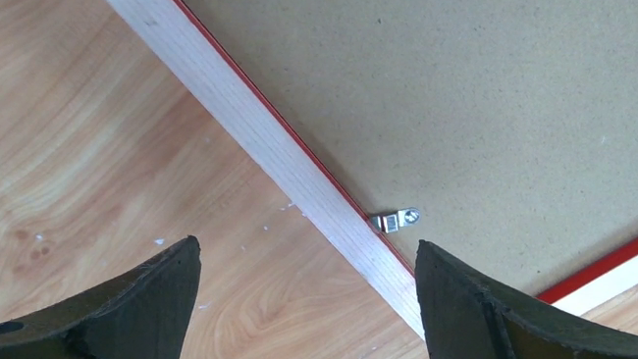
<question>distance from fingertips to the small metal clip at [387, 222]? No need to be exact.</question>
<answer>5 centimetres.</answer>
